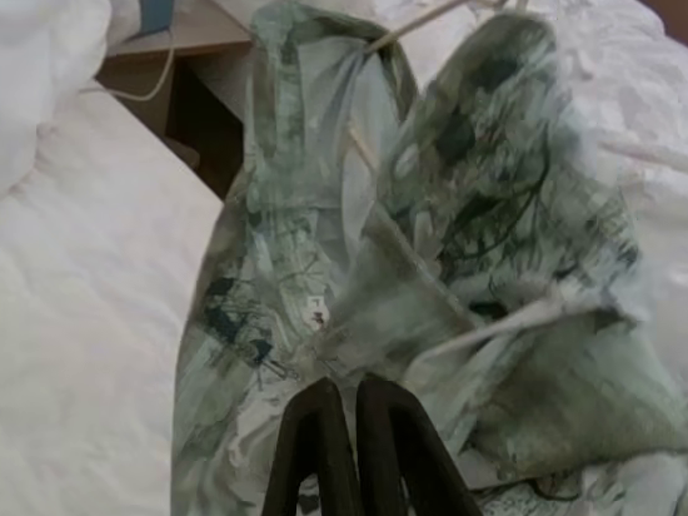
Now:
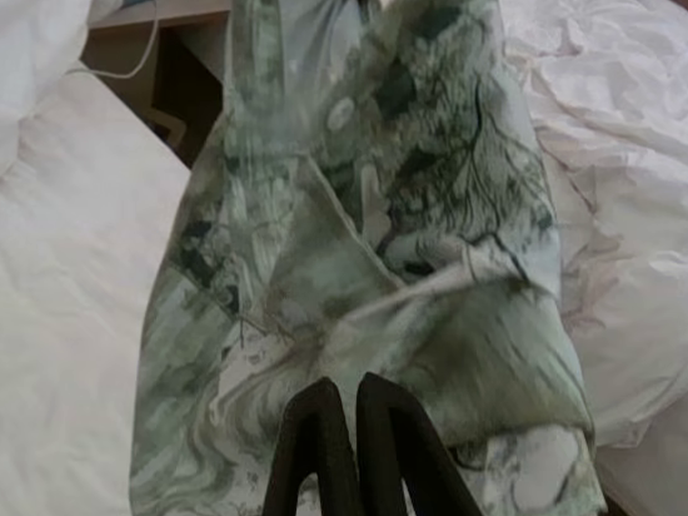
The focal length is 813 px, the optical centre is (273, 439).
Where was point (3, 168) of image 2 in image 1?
[19, 175]
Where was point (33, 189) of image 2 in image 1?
[50, 197]
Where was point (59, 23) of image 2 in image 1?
[79, 35]
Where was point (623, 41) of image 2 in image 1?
[634, 69]
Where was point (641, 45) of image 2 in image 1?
[651, 73]
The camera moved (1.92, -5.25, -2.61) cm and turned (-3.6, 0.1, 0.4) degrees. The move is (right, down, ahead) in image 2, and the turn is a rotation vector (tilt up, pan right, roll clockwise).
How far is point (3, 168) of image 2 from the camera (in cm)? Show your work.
Match in image 1: (19, 175)
Lens distortion: small
With the camera's turn undone = (19, 175) rotated by (3.6, -0.1, -0.4) degrees = (10, 119)
Shift in y = 119 - 168 = -49 px
Pixels from centre = 119 - 439 = -320 px
Depth = (focal length · move down - pixels from centre · move ahead) / shift = (813 · (-5.25) - (-320) · (-2.61)) / (-49) = (-4268.25 - 835.2) / (-49) = -5103.45 / (-49) = 104.2 cm
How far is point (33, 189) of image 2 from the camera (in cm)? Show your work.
Match in image 1: (50, 197)
Lens distortion: small
With the camera's turn undone = (50, 197) rotated by (3.6, -0.1, -0.4) degrees = (42, 142)
Shift in y = 142 - 189 = -47 px
Pixels from centre = 142 - 439 = -297 px
Depth = (focal length · move down - pixels from centre · move ahead) / shift = (813 · (-5.25) - (-297) · (-2.61)) / (-47) = (-4268.25 - 775.17) / (-47) = -5043.42 / (-47) = 107.3 cm
